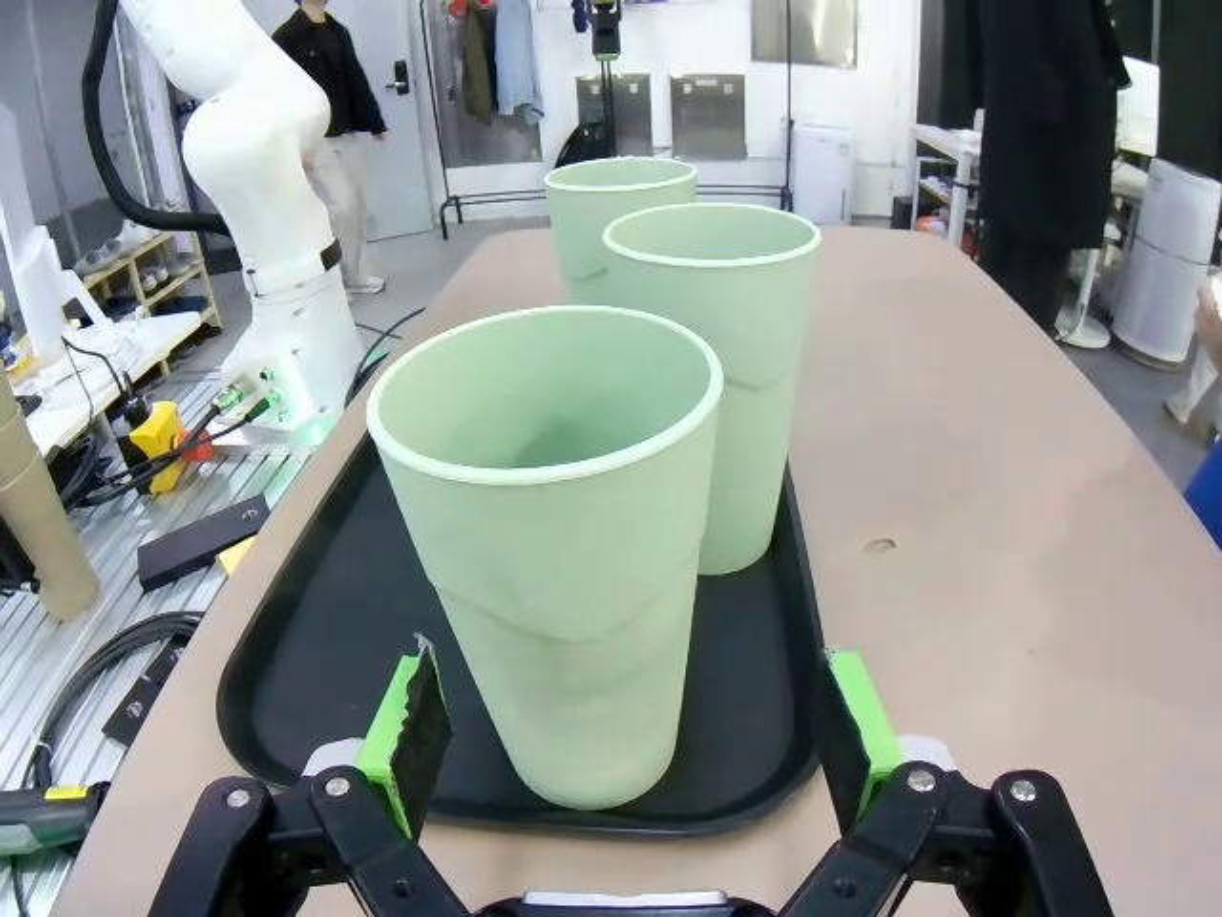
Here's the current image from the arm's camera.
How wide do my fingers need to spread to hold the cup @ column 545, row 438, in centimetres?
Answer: I'd say 7.1cm.
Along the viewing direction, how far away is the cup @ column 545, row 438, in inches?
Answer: That's 8.6in.
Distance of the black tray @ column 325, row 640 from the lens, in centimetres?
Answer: The depth is 30.2cm.
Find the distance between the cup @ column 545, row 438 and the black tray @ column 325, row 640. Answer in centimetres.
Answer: About 16.8cm apart.
